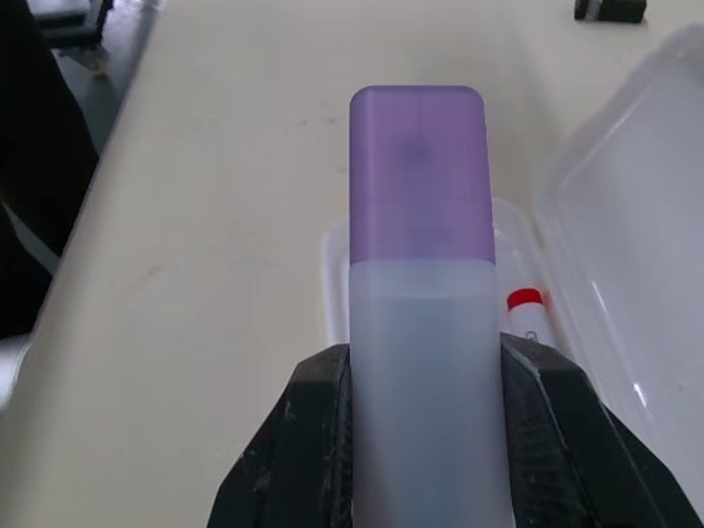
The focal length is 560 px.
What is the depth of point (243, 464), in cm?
6.7
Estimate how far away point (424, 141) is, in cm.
9.6
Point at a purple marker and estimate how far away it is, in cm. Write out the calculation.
Position in the image: (434, 524)
Edges: (352, 365), (499, 363)
Span in the image = sqrt((499 - 352)^2 + (365 - 363)^2) = 147 px
Actual span: about 2.3 cm
Distance = focal length * actual span / span in the image = 560 * 2.3 / 147 = 8.8 cm
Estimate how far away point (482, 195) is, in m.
0.095
